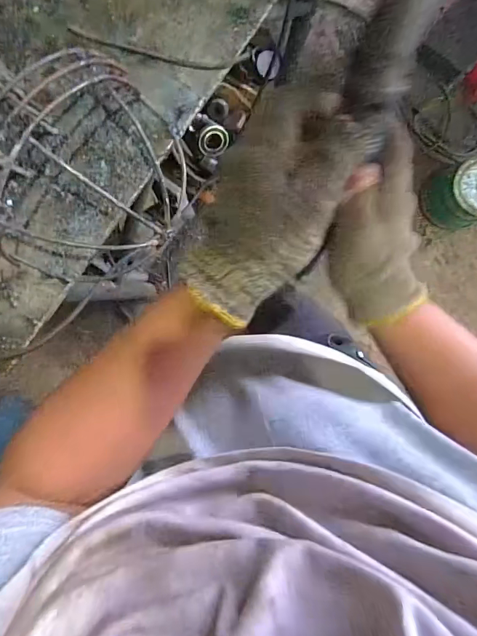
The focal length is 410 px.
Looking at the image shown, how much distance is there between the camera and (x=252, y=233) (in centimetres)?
23.7

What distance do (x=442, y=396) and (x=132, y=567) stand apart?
0.256 meters

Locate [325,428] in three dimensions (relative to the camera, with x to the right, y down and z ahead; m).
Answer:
(0.056, 0.070, 0.291)

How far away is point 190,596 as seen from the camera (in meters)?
0.196

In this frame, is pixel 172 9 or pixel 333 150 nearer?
pixel 333 150

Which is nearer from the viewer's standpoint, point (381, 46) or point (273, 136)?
point (273, 136)

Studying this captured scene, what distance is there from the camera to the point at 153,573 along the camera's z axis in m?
0.207

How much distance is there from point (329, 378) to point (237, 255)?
0.580 feet

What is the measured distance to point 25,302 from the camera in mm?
441

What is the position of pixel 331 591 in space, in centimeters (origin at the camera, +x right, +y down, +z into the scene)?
(3.7, 11.0, 18.9)

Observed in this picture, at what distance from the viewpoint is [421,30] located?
120.4 cm

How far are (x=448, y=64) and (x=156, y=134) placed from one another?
3.883 feet

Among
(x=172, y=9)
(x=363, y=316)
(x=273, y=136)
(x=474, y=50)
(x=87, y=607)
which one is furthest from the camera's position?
(x=474, y=50)

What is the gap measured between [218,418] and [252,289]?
0.124 meters

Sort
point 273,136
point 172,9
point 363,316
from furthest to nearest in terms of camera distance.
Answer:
point 172,9 > point 363,316 > point 273,136

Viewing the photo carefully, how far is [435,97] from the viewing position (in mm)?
1245

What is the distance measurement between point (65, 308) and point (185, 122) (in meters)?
0.255

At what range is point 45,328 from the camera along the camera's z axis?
45.0 centimetres

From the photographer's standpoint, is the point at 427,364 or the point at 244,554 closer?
the point at 244,554

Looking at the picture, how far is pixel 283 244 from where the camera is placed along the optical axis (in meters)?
0.238

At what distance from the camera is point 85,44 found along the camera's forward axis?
42.6 cm

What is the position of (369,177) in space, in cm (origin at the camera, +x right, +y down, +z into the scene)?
(8.1, -9.0, 25.5)

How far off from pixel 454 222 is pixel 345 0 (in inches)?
32.50
